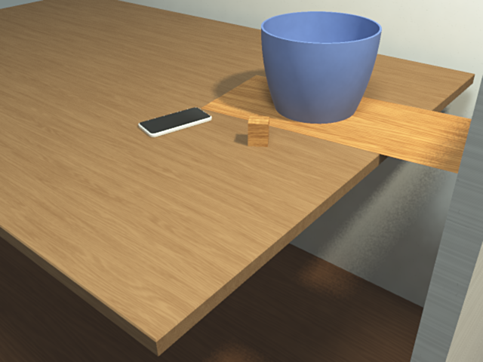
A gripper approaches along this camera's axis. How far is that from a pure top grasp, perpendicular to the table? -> Roughly 58 deg.
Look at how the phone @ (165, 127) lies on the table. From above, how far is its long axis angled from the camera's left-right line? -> Roughly 35 deg.
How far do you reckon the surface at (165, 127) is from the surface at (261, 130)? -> Roughly 22.0 cm.
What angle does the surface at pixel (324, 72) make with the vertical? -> Roughly 7 deg.
